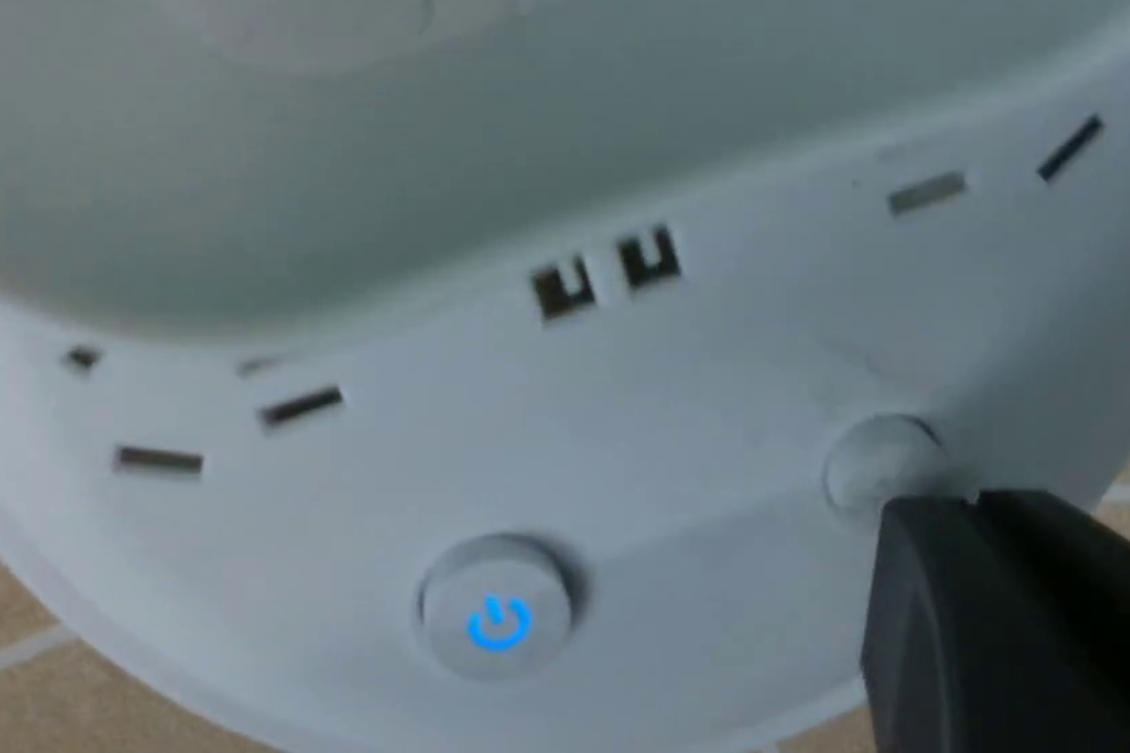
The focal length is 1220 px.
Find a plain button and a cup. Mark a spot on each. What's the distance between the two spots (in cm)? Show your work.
Plain button: at (874, 459), depth ≈ 12.5 cm
Cup: at (451, 49), depth ≈ 10.6 cm
Gap across the image ≈ 5.7 cm
Depth gap = 12.5 − 10.6 = 1.9 cm
Total distance = √(gap across the image² + depth gap²) = √(5.7² + 1.9²) = 6.0 cm
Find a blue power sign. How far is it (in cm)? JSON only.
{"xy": [499, 611], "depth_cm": 12.1}
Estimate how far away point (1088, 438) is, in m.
0.130
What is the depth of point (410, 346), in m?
0.113
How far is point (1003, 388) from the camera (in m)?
0.126
